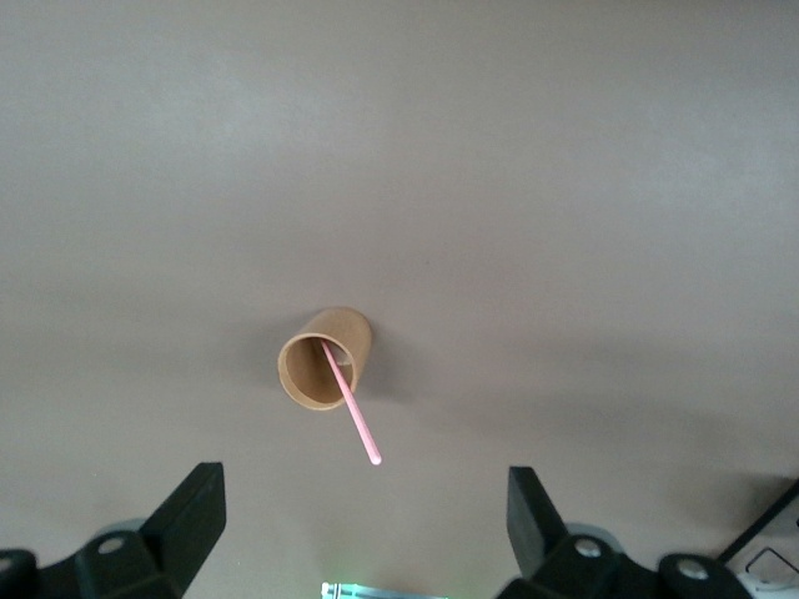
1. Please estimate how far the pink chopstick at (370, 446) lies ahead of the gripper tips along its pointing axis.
24.6 cm.
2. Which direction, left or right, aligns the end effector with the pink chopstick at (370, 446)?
Left.
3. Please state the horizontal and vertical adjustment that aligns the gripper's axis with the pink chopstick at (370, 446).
1.5 cm left; 9.5 cm down.
